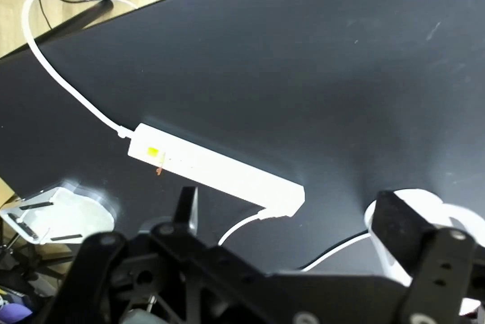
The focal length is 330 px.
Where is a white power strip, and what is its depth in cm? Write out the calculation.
Position in the image: (178, 156)
Endpoints: (131, 140), (300, 206)
Apparent size = sqrt((300 - 131)^2 + (206 - 140)^2) = 181 px
Actual size: about 32.6 cm
Distance from the camera = focal length * actual size / apparent size = 330 * 32.6 / 181 = 59.4 cm
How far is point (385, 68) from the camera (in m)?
0.468
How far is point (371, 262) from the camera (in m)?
0.739
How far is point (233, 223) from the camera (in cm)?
71.6
